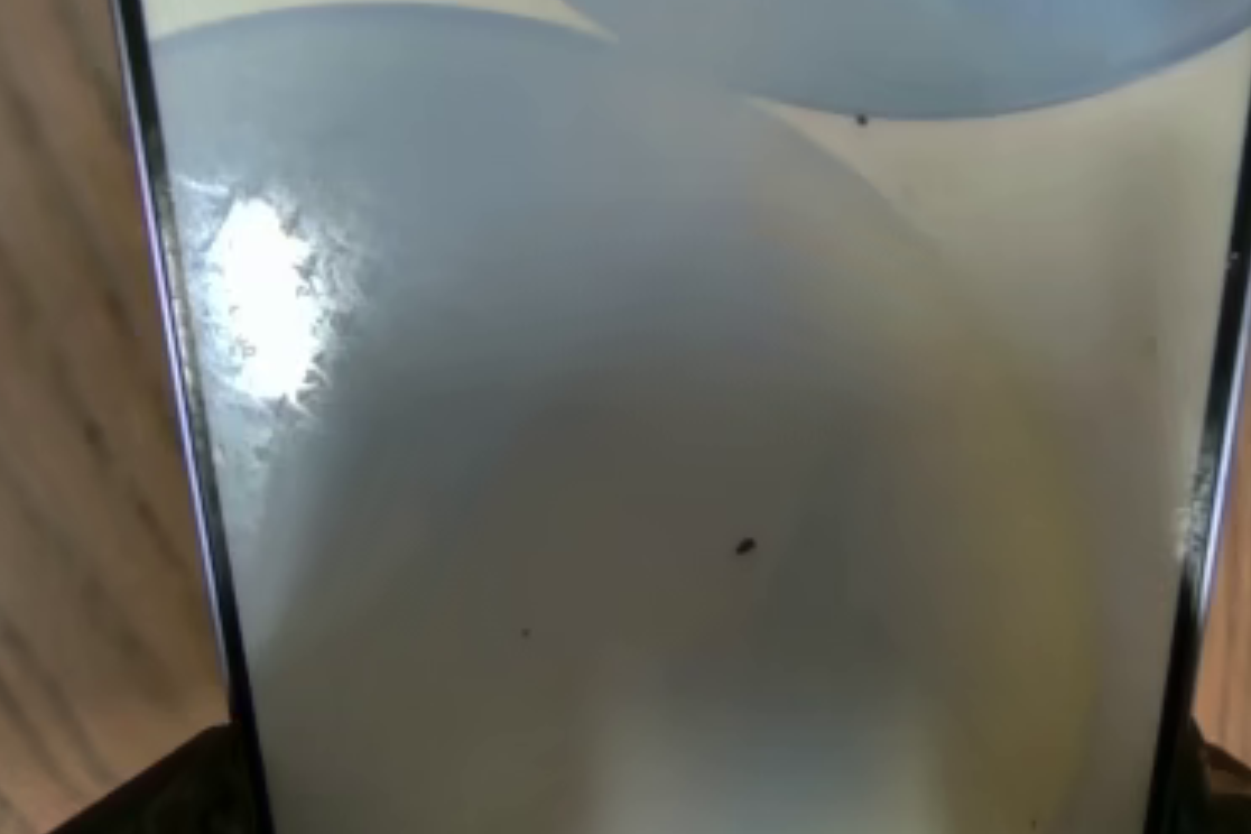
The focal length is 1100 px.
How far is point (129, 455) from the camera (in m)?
0.101
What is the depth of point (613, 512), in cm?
8.0
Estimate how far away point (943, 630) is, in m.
0.082
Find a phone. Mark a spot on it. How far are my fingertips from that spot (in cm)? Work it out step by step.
Where the fingertips would meet: at (718, 792), depth ≈ 9.5 cm
Phone: at (701, 122), depth ≈ 7.2 cm
Forward = object depth − fingertip depth = 7.2 − 9.5 = -2.3 cm
Right of the fingertips ≈ -0.1 cm
Down from the fingertips ≈ -5.2 cm
Total distance = √(forward² + right² + down²) = √((-2.3)² + (-0.1)² + (-5.2)²) = 5.7 cm
